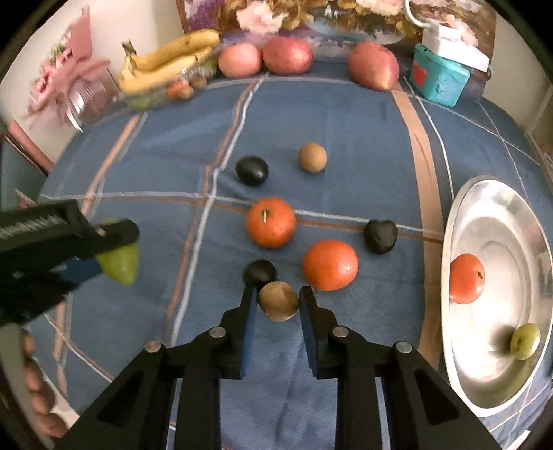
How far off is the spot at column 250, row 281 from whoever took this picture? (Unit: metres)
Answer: approx. 0.148 m
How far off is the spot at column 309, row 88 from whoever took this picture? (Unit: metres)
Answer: approx. 0.242 m
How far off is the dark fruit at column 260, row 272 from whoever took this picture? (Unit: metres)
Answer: approx. 0.147 m
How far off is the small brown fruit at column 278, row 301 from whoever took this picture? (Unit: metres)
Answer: approx. 0.125 m
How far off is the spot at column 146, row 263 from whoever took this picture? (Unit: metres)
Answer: approx. 0.182 m
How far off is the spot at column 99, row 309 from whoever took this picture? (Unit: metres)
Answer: approx. 0.171 m
